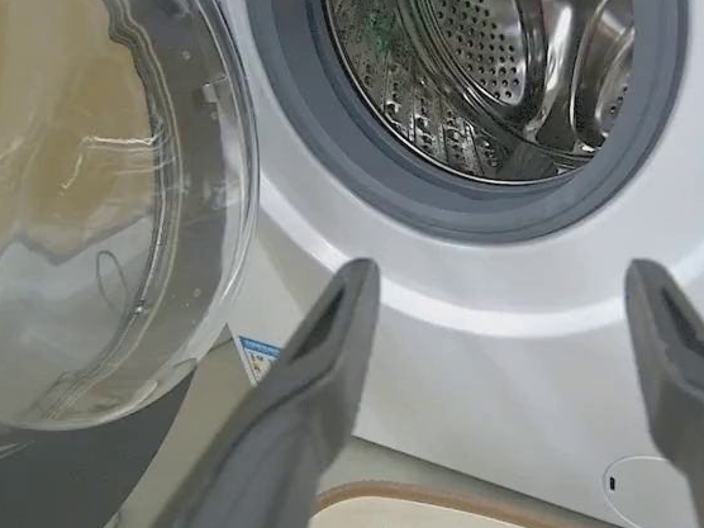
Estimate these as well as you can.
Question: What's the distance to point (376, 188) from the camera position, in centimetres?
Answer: 53.8 centimetres.

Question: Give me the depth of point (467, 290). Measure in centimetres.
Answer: 53.1 centimetres.

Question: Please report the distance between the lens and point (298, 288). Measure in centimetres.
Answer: 63.8 centimetres.

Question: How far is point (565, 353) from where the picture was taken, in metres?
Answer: 0.482 metres.

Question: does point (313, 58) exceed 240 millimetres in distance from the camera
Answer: Yes.

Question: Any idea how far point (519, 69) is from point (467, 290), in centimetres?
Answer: 39.7 centimetres.

